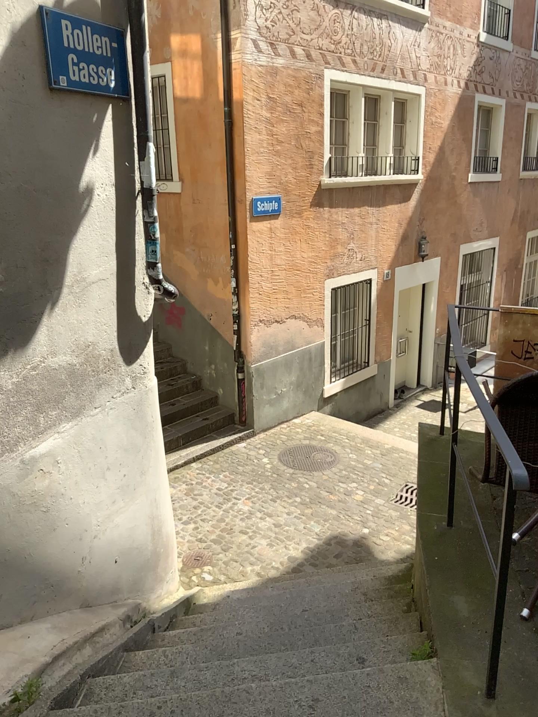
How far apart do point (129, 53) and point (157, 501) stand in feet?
7.88

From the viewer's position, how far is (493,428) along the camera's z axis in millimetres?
2971

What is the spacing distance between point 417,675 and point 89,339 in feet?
6.53

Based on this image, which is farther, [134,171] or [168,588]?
[168,588]

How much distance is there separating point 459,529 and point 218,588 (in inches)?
74.0

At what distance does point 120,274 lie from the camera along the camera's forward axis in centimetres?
297

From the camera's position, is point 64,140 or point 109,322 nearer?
point 64,140

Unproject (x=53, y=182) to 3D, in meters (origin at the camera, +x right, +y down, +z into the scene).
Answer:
(-0.90, -0.72, 2.47)

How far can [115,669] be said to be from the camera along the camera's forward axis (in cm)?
259

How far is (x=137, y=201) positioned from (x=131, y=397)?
1.03m

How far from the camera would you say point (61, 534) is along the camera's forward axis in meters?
2.84

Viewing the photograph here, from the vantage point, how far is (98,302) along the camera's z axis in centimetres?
286

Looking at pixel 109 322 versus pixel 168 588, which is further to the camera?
pixel 168 588

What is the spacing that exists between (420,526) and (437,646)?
70 cm

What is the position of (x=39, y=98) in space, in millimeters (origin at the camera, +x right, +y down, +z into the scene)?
(-912, -1020, 2359)

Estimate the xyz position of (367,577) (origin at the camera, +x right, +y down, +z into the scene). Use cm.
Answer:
(67, 152, 411)

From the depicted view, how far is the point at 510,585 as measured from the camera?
8.36 ft

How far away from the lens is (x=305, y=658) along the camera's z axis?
248 cm

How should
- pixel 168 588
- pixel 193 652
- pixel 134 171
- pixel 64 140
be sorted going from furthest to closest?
pixel 168 588
pixel 134 171
pixel 193 652
pixel 64 140

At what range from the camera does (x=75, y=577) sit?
9.75 feet

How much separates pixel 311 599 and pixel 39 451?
1.88 meters

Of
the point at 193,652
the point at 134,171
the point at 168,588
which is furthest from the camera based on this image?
the point at 168,588

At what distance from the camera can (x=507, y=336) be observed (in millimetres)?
3727
